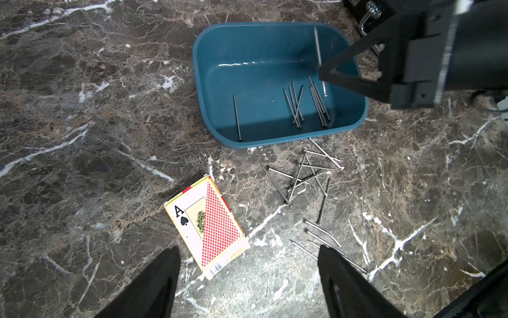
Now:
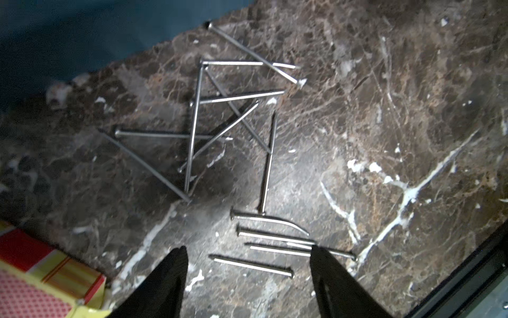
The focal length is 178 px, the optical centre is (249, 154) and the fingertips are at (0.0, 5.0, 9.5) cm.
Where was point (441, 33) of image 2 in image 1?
[408, 162]
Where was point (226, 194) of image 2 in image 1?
[303, 209]
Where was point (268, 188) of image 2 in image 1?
[322, 213]
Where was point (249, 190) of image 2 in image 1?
[314, 211]
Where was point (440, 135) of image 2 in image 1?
[414, 214]
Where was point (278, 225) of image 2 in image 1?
[325, 235]
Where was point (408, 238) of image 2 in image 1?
[400, 274]
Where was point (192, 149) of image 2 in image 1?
[295, 184]
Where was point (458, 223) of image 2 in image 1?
[433, 277]
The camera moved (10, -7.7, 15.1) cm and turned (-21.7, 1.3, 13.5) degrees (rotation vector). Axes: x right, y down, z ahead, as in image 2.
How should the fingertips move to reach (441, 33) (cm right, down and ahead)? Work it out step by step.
Same point in image 1: (408, 162)
Lens distortion: small
Without the rotation = (408, 162) rotated by (21.7, -1.3, -13.5) degrees = (405, 52)
Disparity in x = 405 − 441 = -36 px
Pixels from centre = 405 − 249 = 156 px
Depth = (focal length × move right − pixels from centre × move ahead) / disparity = (178 × 10 − 156 × 15.1) / (-36) = (1780 − 2355.6) / (-36) = -575.6 / (-36) = 16.0 cm
Right of the camera ≈ 17.4 cm
Down from the camera ≈ -10.2 cm
From the fingertips = (right, down, depth) − fingertips = (17.4, -10.2, 16.0) − (0.0, 5.0, 9.5) = (17.4, -15.2, 6.5) cm
Between the fingers? no
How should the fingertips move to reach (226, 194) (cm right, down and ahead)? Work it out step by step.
Same point in image 1: (303, 209)
Lens distortion: small
Without the rotation = (303, 209) rotated by (21.7, -1.3, -13.5) degrees = (300, 127)
Disparity in x = 300 − 226 = 74 px
Pixels from centre = 300 − 249 = 51 px
Depth = (focal length × move right − pixels from centre × move ahead) / disparity = (178 × 10 − 51 × 15.1) / 74 = (1780 − 770.1) / 74 = 1009.9 / 74 = 13.6 cm
Right of the camera ≈ -1.8 cm
Down from the camera ≈ 2.8 cm
From the fingertips = (right, down, depth) − fingertips = (-1.8, 2.8, 13.6) − (0.0, 5.0, 9.5) = (-1.8, -2.2, 4.1) cm
Between the fingers? no
